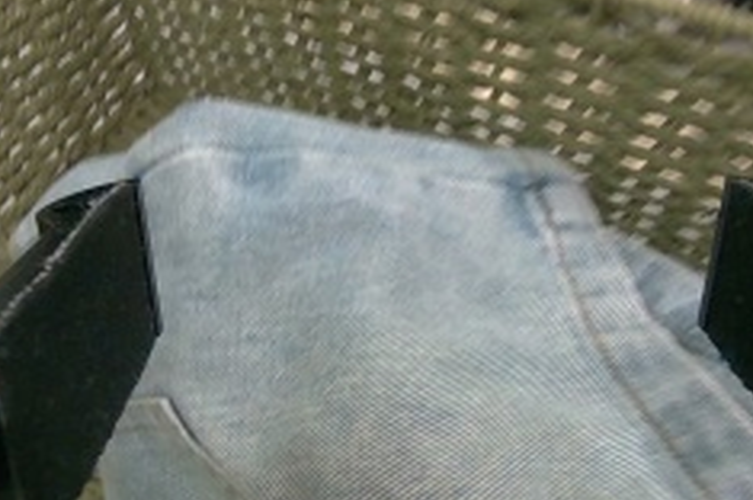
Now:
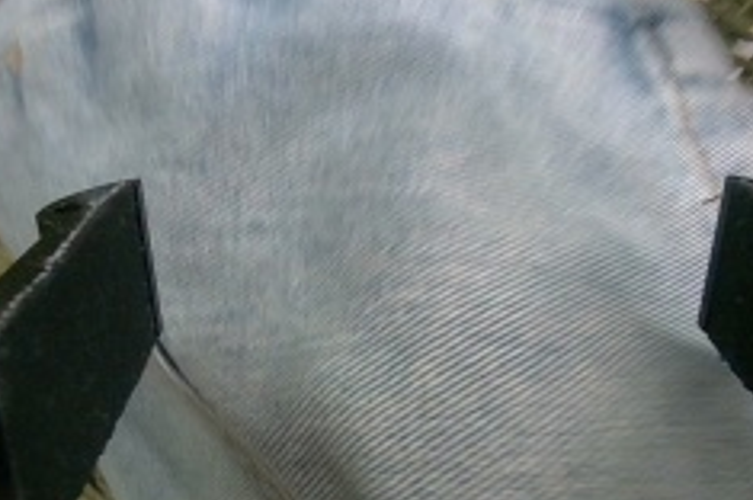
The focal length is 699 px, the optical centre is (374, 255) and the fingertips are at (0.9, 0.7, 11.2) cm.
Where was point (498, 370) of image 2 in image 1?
[410, 426]
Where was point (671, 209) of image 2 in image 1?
[548, 320]
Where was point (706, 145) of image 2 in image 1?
[576, 274]
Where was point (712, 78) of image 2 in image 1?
[583, 224]
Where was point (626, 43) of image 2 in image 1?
[517, 202]
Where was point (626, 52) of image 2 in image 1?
[518, 209]
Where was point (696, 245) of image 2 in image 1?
[566, 345]
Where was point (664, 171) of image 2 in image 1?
[544, 293]
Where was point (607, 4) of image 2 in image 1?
[504, 175]
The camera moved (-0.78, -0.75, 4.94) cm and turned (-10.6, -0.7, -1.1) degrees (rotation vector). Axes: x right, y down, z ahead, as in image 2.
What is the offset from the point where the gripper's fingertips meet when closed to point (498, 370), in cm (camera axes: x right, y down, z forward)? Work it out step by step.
Match in image 1: (410, 426)
Lens distortion: small
With the camera's turn undone = (410, 426) rotated by (10.6, 0.7, 1.1) degrees = (416, 294)
Shift in x = 416 − 498 = -82 px
Pixels from centre = 416 − 374 = 42 px
Depth = (focal length × move right − pixels from centre × move ahead) / shift = (699 × (-0.78) − 42 × 4.94) / (-82) = (-545.22 − 207.48) / (-82) = -752.7 / (-82) = 9.2 cm
Right of the camera = (x − centre x) × depth / focal length = (498 − 374) × 9.2 / 699 = 1.6 cm
Down from the camera = (y − centre y) × depth / focal length = (370 − 255) × 9.2 / 699 = 1.5 cm
From the fingertips = (right, down, depth) − fingertips = (1.6, 1.5, 9.2) − (0.9, 0.7, 11.2) = (0.7, 0.8, -2.0) cm
Is that point where the fingertips would close? yes
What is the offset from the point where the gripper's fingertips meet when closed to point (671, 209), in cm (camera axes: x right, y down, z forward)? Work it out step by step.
Match in image 1: (548, 320)
Lens distortion: small
With the camera's turn undone = (548, 320) rotated by (10.6, 0.7, 1.1) degrees = (557, 194)
Shift in x = 557 − 671 = -114 px
Pixels from centre = 557 − 374 = 183 px
Depth = (focal length × move right − pixels from centre × move ahead) / shift = (699 × (-0.78) − 183 × 4.94) / (-114) = (-545.22 − 904.02) / (-114) = -1449.24 / (-114) = 12.7 cm
Right of the camera = (x − centre x) × depth / focal length = (671 − 374) × 12.7 / 699 = 5.4 cm
Down from the camera = (y − centre y) × depth / focal length = (209 − 255) × 12.7 / 699 = -0.8 cm
From the fingertips = (right, down, depth) − fingertips = (5.4, -0.8, 12.7) − (0.9, 0.7, 11.2) = (4.5, -1.5, 1.5) cm
Is that point where the fingertips would close? no
